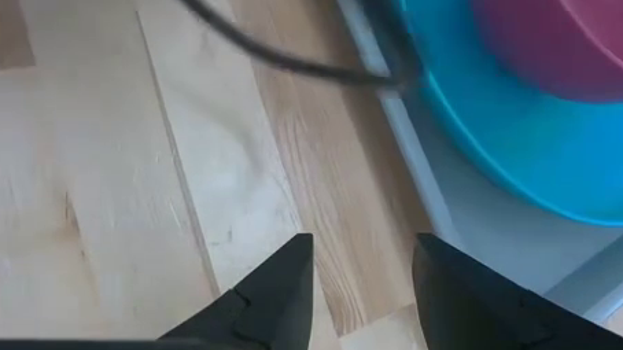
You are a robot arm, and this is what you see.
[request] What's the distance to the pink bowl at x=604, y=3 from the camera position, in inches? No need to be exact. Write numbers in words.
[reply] Eleven inches.
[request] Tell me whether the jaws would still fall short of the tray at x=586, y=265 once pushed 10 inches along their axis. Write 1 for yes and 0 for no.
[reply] 0
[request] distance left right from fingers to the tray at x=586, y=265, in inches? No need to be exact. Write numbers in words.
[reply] Six inches to the right.
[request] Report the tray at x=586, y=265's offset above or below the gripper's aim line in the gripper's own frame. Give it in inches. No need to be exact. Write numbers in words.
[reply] Four inches down.
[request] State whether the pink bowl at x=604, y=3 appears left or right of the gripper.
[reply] Right.
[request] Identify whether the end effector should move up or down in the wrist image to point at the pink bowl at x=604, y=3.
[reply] Up.
